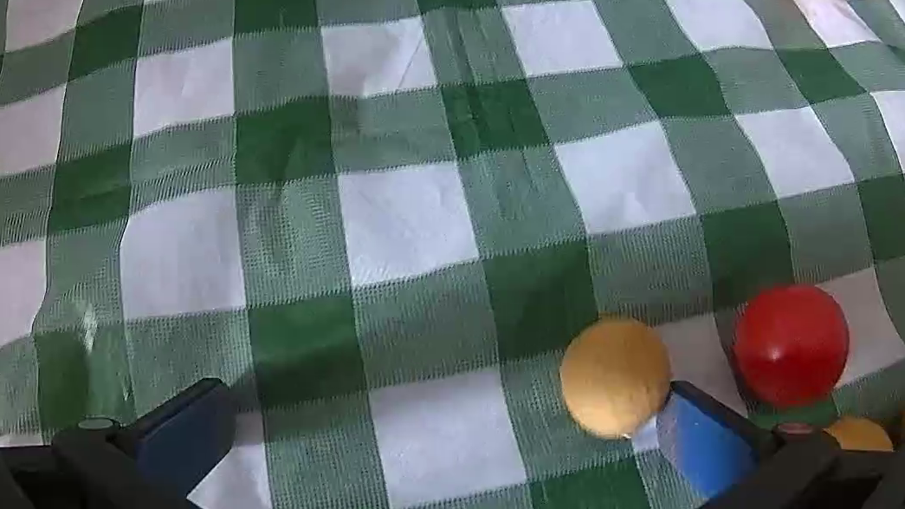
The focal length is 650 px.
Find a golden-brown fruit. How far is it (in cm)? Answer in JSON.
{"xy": [615, 369], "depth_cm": 13.7}
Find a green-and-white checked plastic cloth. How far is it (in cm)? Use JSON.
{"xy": [317, 29], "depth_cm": 19.4}
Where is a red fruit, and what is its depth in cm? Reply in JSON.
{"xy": [793, 330], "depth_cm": 13.8}
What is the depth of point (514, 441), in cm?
14.4
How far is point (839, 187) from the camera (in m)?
0.175
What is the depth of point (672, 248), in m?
0.165
